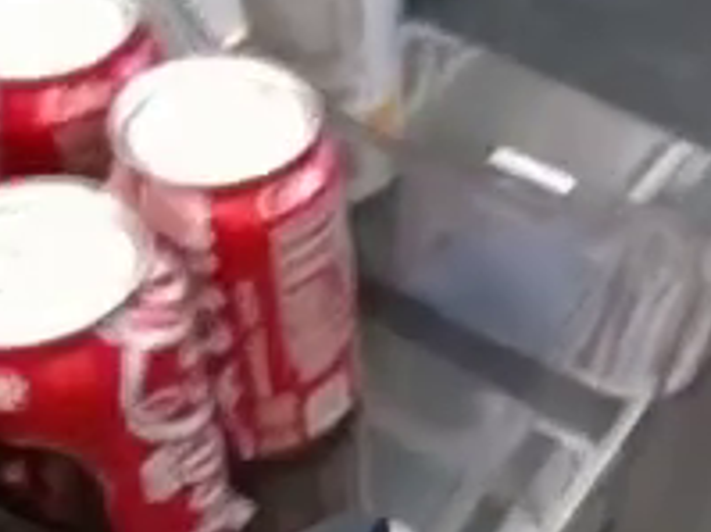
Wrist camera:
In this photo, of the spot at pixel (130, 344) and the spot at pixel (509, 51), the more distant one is the spot at pixel (509, 51).
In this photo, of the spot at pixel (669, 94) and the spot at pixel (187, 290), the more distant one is the spot at pixel (669, 94).
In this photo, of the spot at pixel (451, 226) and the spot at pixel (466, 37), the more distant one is the spot at pixel (466, 37).
